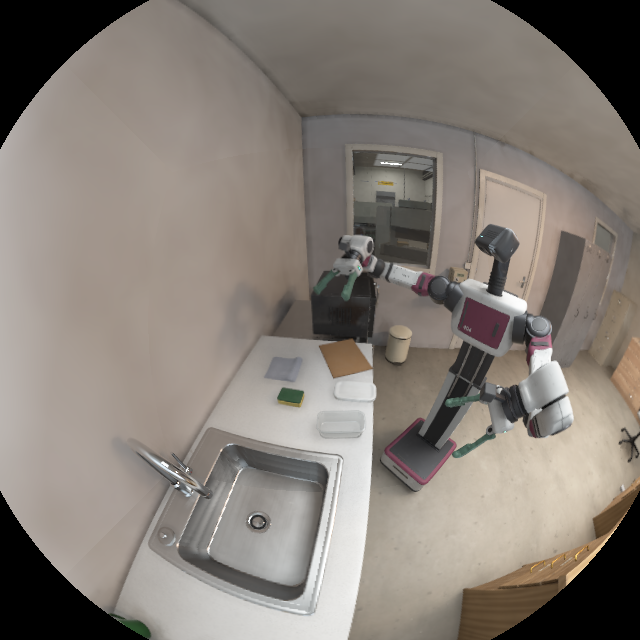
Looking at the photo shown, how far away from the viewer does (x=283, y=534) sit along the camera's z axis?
0.471 m

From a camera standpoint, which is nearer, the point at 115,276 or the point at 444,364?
the point at 115,276

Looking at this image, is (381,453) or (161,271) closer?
(161,271)

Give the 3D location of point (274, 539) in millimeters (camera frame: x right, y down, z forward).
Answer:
(-151, 728, 451)

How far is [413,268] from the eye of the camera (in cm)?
205.3

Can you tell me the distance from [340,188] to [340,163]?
0.255 m

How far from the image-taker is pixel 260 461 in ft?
2.168

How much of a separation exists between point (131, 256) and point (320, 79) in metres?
1.558

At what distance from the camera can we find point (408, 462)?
110.1 cm

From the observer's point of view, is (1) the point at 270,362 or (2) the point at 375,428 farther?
(2) the point at 375,428

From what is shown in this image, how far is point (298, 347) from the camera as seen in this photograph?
1.125m

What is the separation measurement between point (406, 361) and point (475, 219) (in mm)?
1732

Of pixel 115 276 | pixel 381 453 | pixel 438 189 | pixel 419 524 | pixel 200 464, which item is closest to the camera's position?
pixel 115 276

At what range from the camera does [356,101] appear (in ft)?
3.681

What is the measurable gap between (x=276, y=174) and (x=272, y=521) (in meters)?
1.787

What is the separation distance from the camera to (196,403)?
66.6cm

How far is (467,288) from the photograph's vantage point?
0.639 m

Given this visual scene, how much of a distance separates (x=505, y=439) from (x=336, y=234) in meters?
2.552

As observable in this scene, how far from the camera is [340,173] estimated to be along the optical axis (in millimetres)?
1728

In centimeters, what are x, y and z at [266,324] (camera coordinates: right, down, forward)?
(-32.6, 2.7, 130.3)

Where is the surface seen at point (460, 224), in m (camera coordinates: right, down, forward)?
(1.406, -0.956, 1.729)

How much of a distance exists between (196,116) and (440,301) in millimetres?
1131

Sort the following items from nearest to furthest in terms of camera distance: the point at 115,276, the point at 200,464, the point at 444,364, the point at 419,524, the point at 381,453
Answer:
the point at 115,276, the point at 200,464, the point at 419,524, the point at 381,453, the point at 444,364
